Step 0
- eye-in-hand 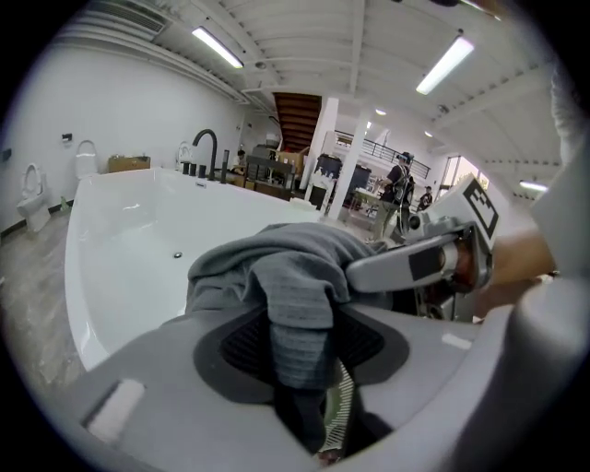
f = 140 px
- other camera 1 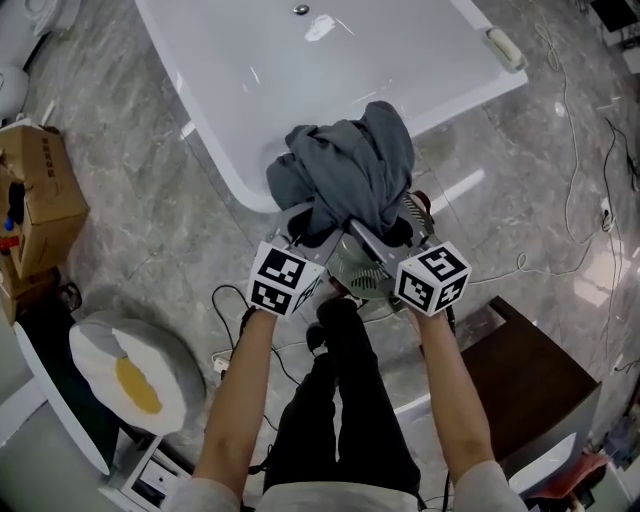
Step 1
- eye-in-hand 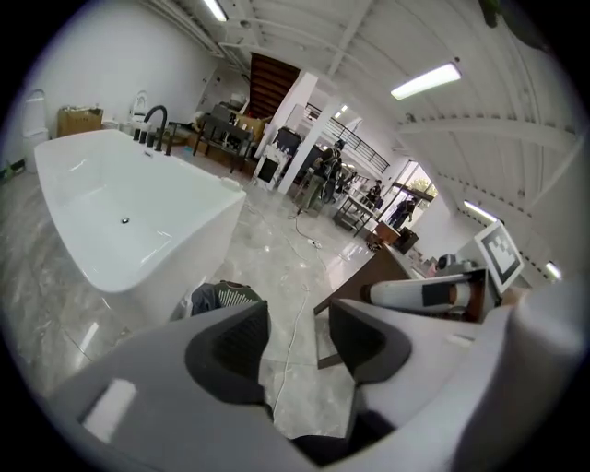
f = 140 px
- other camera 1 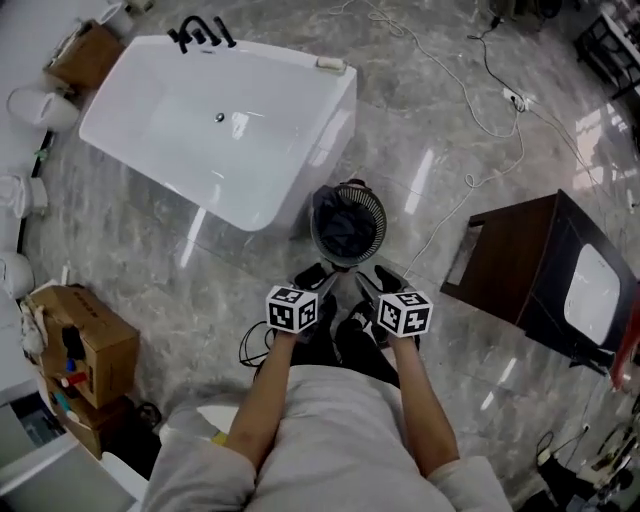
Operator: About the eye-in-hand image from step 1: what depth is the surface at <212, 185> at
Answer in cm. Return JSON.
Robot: {"value_cm": 63}
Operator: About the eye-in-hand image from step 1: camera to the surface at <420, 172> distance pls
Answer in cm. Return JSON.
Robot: {"value_cm": 520}
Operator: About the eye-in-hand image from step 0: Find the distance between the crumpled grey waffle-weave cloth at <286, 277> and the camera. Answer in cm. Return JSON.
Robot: {"value_cm": 9}
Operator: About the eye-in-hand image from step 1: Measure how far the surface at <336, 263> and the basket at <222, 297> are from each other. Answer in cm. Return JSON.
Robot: {"value_cm": 152}
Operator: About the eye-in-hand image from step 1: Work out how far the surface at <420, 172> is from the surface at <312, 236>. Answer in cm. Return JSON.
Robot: {"value_cm": 729}
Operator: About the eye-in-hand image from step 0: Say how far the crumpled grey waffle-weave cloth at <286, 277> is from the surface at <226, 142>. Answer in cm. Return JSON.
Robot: {"value_cm": 482}
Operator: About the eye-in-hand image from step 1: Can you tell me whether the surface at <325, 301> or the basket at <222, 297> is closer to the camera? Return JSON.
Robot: {"value": "basket at <222, 297>"}
